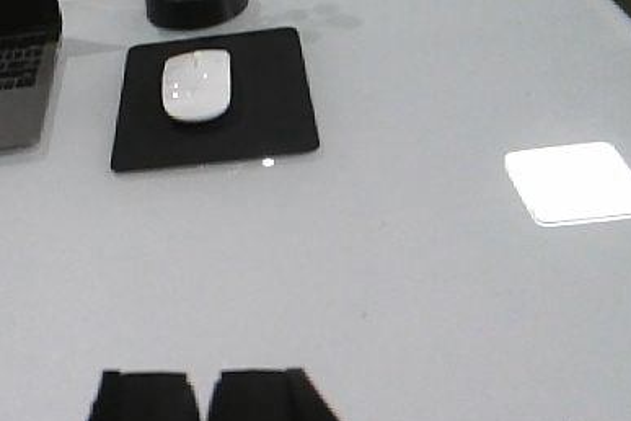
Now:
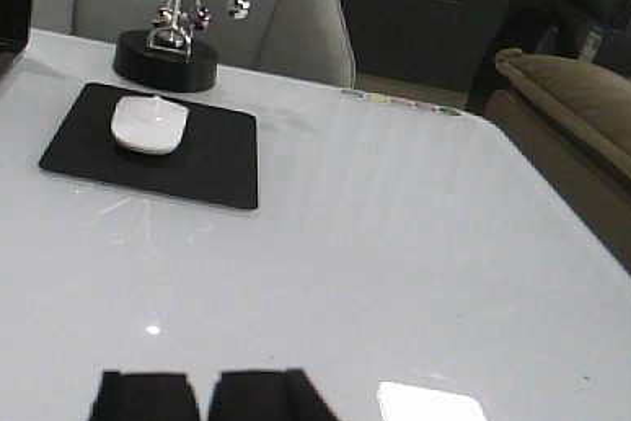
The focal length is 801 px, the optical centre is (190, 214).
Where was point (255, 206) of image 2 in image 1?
[317, 143]
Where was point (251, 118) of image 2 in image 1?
[292, 31]
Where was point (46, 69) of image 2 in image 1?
[88, 45]
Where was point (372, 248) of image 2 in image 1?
[439, 153]
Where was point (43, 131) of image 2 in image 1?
[105, 126]
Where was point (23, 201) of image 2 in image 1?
[109, 214]
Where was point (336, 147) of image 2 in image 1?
[384, 36]
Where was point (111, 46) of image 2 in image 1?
out of view
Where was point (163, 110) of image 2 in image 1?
[206, 65]
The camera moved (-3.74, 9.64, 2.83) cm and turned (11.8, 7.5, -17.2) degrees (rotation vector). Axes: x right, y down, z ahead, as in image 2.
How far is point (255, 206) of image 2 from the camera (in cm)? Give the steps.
Same point in image 1: (317, 143)
Lens distortion: small
Corrected for the turn = (317, 143) rotated by (-11.8, -7.5, 17.2) degrees = (203, 331)
Shift in y = 331 - 206 = 125 px
Pixels from centre = 331 - 214 = 117 px
Depth = (focal length * move down - pixels from centre * move ahead) / shift = (801 * 9.64 - 117 * 2.83) / 125 = (7721.64 - 331.11) / 125 = 7390.53 / 125 = 59.1 cm
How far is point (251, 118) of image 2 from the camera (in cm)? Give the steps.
Same point in image 1: (292, 31)
Lens distortion: small
Corrected for the turn = (292, 31) rotated by (-11.8, -7.5, 17.2) degrees = (210, 219)
Shift in y = 219 - 118 = 101 px
Pixels from centre = 219 - 214 = 5 px
Depth = (focal length * move down - pixels from centre * move ahead) / shift = (801 * 9.64 - 5 * 2.83) / 101 = (7721.64 - 14.15) / 101 = 7707.49 / 101 = 76.3 cm
